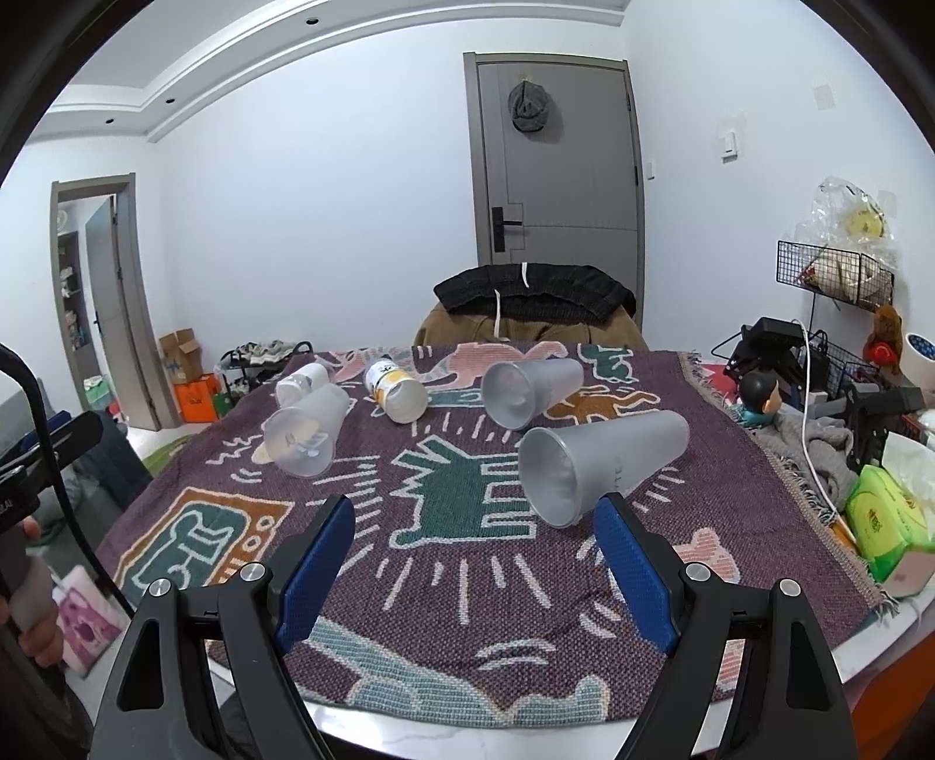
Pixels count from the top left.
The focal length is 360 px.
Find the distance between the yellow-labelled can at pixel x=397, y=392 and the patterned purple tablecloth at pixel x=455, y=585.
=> 10.7 inches.
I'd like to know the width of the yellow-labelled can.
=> 2.2 inches.
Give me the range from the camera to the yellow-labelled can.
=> 17.9 inches.
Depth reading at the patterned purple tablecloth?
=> 9.6 inches.
